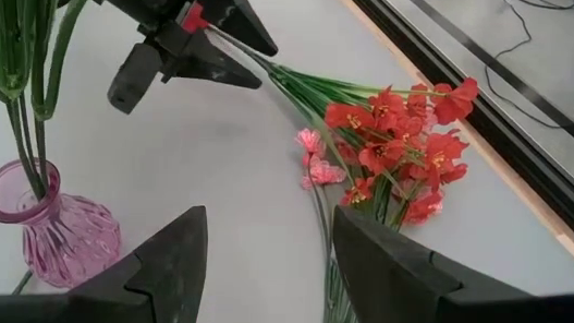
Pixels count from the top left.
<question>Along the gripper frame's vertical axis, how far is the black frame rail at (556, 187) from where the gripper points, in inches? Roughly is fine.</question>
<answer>down: 3</answer>
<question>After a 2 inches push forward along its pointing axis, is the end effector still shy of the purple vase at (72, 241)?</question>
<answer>Yes</answer>
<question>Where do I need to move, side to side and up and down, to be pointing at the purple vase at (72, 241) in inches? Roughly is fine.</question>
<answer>left: 4, down: 2</answer>
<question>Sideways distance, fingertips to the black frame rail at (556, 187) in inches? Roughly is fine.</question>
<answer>right: 10</answer>
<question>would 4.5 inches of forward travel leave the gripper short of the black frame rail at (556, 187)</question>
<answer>Yes</answer>
